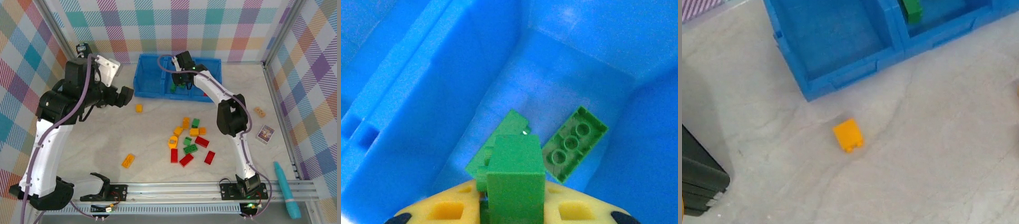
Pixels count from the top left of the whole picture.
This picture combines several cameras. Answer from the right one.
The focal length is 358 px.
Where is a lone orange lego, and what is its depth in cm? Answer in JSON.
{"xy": [848, 134], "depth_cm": 48.1}
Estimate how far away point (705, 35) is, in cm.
62.5
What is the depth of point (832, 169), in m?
0.49
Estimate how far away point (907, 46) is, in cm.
49.4
